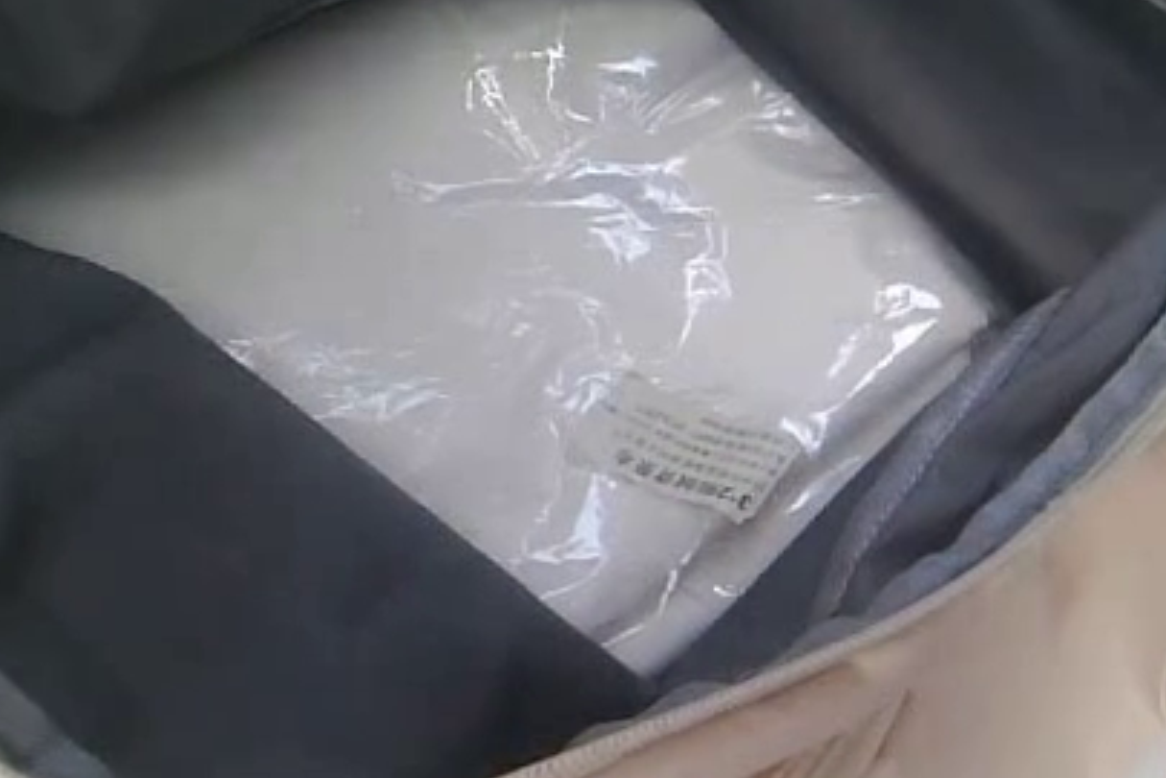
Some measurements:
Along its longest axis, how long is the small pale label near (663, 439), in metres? It comes to about 0.046 meters.
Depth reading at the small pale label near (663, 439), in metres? I'd estimate 0.331 meters.
